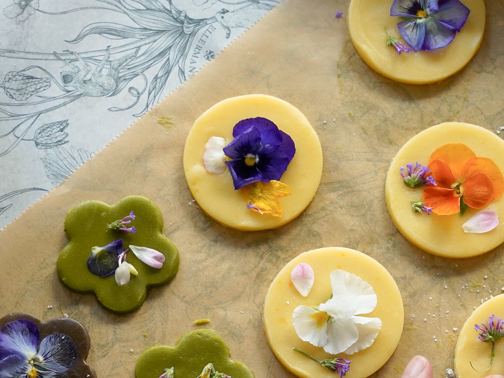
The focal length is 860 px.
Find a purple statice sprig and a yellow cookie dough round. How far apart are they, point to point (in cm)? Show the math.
Purple statice sprig: at (329, 363), depth ≈ 37.5 cm
Yellow cookie dough round: at (222, 184), depth ≈ 39.1 cm
Offset across the image ≈ 9.3 cm
Depth offset = 39.1 − 37.5 = 1.6 cm
Straight-line distance = √(offset across the image² + depth offset²) = √(9.3² + 1.6²) = 9.4 cm
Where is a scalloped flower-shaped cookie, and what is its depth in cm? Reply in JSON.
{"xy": [116, 252], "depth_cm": 38.7}
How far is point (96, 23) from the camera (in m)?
0.41
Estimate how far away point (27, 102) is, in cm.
40.6
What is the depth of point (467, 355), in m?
0.38
